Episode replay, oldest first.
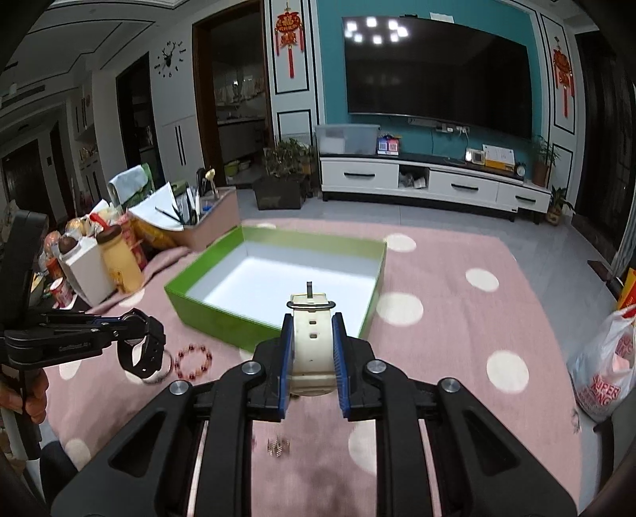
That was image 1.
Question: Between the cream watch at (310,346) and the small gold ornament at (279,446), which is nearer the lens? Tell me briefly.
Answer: The cream watch is closer to the camera.

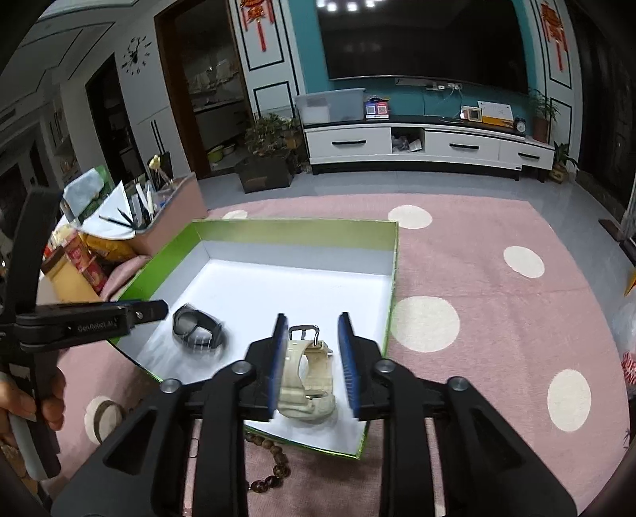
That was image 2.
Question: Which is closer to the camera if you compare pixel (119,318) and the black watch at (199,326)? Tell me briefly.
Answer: Pretty sure it's pixel (119,318).

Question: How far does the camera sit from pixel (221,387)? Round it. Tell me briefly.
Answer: Maybe 0.06 m.

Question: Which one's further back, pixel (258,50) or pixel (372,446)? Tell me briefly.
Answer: I think pixel (258,50).

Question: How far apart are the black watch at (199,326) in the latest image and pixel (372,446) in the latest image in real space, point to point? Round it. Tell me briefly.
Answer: approx 0.19 m

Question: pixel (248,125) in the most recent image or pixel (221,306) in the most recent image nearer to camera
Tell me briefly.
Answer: The nearer one is pixel (221,306) in the most recent image.

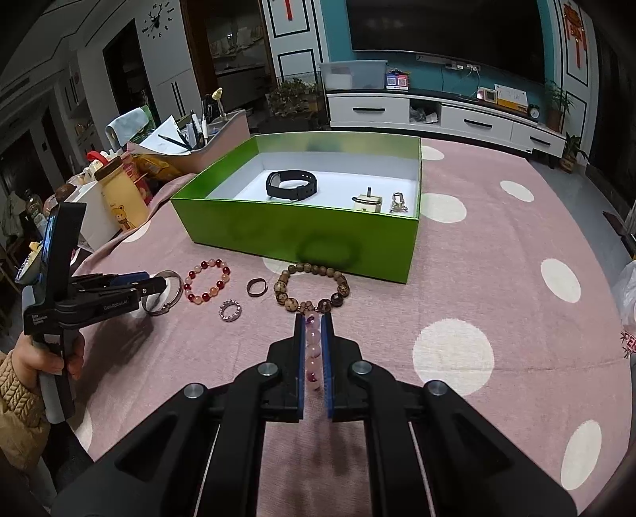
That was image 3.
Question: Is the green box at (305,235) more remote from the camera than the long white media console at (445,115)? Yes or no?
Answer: no

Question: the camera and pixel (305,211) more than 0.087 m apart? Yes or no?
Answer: yes

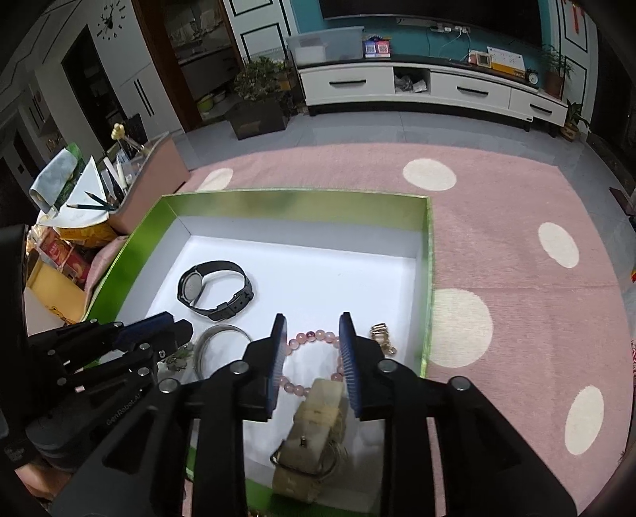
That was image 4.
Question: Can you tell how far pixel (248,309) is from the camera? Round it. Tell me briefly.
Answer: The camera is 0.21 m from pixel (248,309).

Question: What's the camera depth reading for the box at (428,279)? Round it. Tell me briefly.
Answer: Roughly 0.12 m.

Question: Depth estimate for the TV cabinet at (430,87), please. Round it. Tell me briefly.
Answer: 1.16 m, roughly.

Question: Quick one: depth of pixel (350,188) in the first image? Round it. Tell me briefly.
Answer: Around 1.85 m.

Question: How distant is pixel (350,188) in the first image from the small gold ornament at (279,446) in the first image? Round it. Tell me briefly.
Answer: Roughly 1.84 m.

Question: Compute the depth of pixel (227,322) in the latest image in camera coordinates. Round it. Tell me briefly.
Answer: Roughly 0.21 m.

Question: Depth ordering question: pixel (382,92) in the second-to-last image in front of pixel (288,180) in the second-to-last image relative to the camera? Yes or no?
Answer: no

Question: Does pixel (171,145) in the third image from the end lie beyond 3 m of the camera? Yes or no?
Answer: no

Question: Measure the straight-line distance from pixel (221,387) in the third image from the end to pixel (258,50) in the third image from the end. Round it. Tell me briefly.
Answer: Around 2.23 m.

